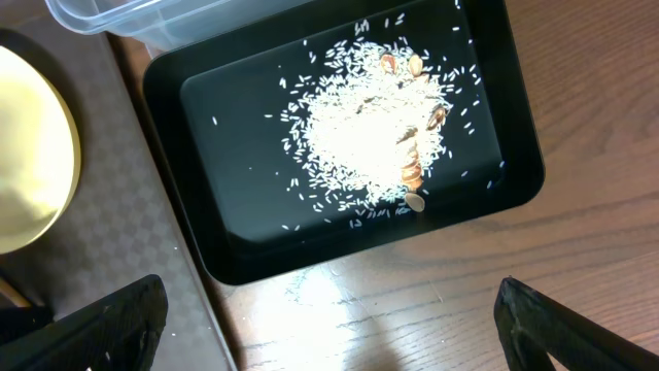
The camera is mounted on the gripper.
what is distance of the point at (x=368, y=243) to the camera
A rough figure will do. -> Approx. 28 centimetres.
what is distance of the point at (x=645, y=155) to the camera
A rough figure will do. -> Approx. 28 centimetres.
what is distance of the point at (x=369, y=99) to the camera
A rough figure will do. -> Approx. 28 centimetres.
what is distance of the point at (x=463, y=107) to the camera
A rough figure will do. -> Approx. 28 centimetres.
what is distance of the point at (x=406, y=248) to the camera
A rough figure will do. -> Approx. 30 centimetres.
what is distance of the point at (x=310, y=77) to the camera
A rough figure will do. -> Approx. 28 centimetres.
